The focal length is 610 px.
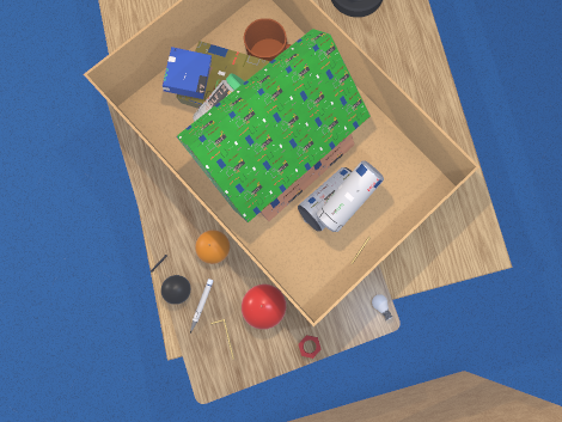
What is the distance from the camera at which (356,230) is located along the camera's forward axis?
1209 mm

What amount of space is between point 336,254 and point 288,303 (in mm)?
132

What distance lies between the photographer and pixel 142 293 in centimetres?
205.4

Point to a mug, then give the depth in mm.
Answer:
[266, 38], 1287 mm

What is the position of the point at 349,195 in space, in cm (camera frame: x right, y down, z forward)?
(12.1, -2.7, 107.5)

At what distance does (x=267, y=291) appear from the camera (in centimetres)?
113.7

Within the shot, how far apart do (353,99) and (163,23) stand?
381 mm

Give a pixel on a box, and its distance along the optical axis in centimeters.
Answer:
(276, 124), 105.0 centimeters

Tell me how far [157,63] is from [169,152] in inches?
7.08

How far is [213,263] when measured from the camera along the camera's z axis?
1.187 metres

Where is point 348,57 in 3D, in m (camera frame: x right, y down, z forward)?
(0.131, -0.300, 1.177)

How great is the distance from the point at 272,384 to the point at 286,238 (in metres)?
0.906

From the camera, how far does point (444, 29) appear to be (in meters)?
2.146

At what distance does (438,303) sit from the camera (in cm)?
198.2

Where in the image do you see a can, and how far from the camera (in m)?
[349,196], 1.075 m

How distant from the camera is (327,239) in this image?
121.0 cm

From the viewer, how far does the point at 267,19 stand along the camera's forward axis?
1204 mm
